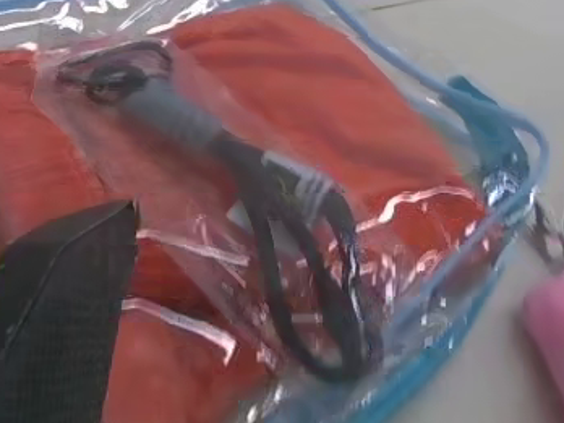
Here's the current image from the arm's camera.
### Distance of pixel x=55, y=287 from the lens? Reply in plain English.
Around 72 millimeters.

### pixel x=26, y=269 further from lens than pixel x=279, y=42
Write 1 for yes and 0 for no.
0

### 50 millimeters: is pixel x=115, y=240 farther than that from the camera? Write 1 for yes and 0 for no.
1

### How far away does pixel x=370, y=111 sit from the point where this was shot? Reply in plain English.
222 millimeters.

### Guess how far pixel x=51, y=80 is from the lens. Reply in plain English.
I'd say 193 millimeters.

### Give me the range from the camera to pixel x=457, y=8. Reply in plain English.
Maybe 339 millimeters.

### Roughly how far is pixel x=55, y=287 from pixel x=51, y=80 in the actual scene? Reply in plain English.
Estimated: 137 millimeters.

